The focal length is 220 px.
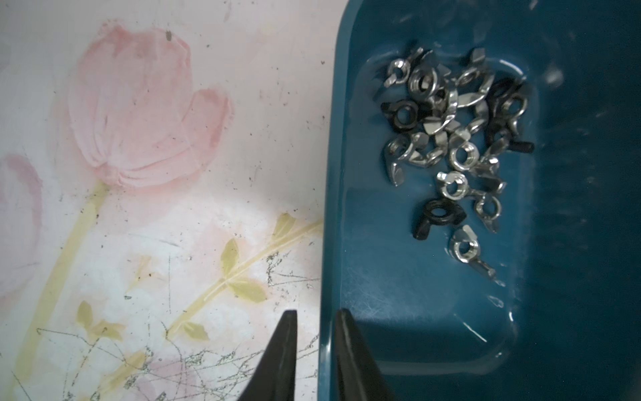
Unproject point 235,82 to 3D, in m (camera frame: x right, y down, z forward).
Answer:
(-0.058, -0.076, 0.160)

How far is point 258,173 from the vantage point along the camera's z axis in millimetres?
165

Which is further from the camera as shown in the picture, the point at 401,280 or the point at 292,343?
the point at 401,280

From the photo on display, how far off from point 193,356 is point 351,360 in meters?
0.161

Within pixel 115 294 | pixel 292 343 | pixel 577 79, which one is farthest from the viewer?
pixel 115 294

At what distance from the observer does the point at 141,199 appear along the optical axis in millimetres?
163

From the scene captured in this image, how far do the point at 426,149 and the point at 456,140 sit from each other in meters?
0.021

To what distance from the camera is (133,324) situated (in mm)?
168

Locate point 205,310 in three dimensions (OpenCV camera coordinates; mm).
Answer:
(-84, 80, 169)

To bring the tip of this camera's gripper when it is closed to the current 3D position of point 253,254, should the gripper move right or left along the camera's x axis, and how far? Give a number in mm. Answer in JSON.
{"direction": "left", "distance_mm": 47}

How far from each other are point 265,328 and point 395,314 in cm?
9.8

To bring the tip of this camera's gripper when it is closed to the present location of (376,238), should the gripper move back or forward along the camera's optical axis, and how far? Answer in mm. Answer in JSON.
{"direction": "forward", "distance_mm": 68}

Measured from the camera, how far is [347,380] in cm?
7.0

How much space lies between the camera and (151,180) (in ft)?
0.533

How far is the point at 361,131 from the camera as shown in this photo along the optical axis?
15.9cm

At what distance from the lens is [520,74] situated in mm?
155

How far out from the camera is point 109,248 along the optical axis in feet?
0.539

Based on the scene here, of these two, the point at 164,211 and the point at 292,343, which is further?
the point at 164,211

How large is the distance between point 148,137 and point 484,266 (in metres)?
0.259

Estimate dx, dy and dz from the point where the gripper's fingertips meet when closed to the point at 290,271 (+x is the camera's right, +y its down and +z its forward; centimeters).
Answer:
(-2.0, 0.2, 7.4)

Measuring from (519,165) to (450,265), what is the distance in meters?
0.085

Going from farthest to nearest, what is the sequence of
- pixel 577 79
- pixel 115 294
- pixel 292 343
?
pixel 115 294
pixel 577 79
pixel 292 343

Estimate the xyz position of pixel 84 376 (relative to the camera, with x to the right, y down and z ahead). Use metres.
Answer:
(-0.175, 0.127, 0.169)

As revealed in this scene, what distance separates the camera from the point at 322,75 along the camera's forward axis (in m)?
0.162

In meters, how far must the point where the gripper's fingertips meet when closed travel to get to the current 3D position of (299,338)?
0.094

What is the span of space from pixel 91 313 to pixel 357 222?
0.677 feet

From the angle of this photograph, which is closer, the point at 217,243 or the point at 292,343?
the point at 292,343
